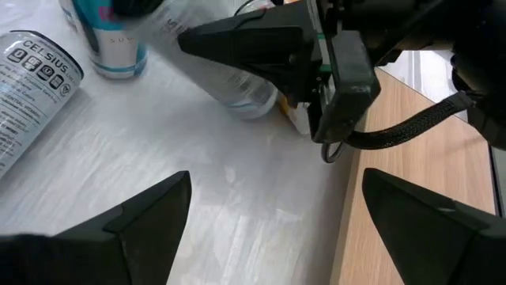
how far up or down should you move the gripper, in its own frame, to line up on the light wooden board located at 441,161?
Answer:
0.074 m down.
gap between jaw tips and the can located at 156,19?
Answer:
0.124 m.
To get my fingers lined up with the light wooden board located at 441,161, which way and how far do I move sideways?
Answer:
0.216 m to the right.
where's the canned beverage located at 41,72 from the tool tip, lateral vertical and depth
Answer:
0.160 m to the left / 0.038 m up / 0.090 m forward.
